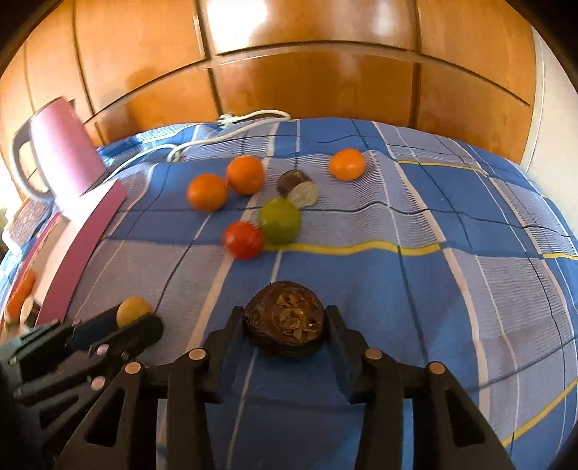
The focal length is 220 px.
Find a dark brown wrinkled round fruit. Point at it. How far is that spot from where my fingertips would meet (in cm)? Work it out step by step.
Where the fingertips would meet: at (286, 313), depth ~ 12.9 cm
Dark brown wrinkled round fruit: at (285, 319), depth ~ 10.1 cm
Ahead = object depth - fingertip depth = 10.1 - 12.9 = -2.8 cm
Right of the fingertips ~ 0.0 cm
Down from the fingertips ~ -0.5 cm
Total distance = sqrt(ahead**2 + right**2 + down**2) = sqrt((-2.8)**2 + 0.0**2 + (-0.5)**2) = 2.8 cm
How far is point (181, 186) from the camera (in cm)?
24.5
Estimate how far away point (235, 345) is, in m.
0.09
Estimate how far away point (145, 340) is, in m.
0.10
